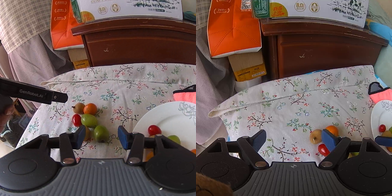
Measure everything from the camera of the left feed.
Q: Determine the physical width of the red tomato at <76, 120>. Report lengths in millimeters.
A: ~21 millimetres
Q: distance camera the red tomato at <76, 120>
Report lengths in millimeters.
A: ~235 millimetres
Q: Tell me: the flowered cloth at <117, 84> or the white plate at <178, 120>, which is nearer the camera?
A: the white plate
